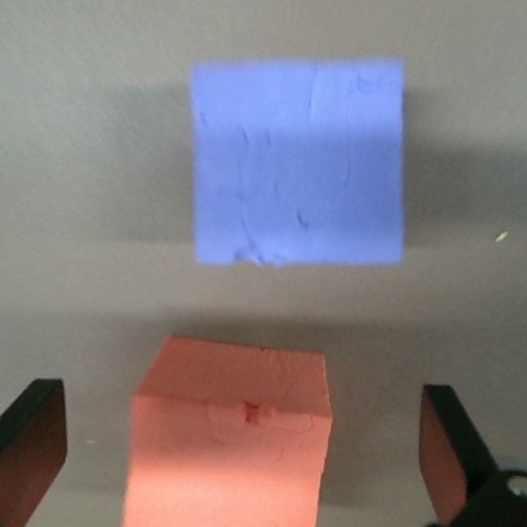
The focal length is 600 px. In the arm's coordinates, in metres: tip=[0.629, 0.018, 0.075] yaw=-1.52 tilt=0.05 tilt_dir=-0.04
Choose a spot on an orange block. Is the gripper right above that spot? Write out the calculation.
Orange block: pixel (232, 454)
Where the gripper would land: (252, 356)
Offset right in the picture ≈ -0.005 m
Offset up in the picture ≈ -0.019 m
Picture right, in the arm's axes = (cos(yaw), sin(yaw)) = (cos(-1.52), sin(-1.52)) = (0.051, -0.999)
Picture up, in the arm's axes = (-sin(yaw), cos(yaw)) = (0.999, 0.051)
Move = offset right * picture right + offset up * picture up = -0.005 * (0.051, -0.999) + (-0.019) * (0.999, 0.051) = (-0.019, 0.004) m
Target = tip + move = (0.629, 0.018) + (-0.019, 0.004) = (0.610, 0.022) m
Length of the move = sqrt((-0.019)^2 + 0.004^2) = 0.019 m
Lined up (within 0.02 m)? 0.019 < 0.02, so yes
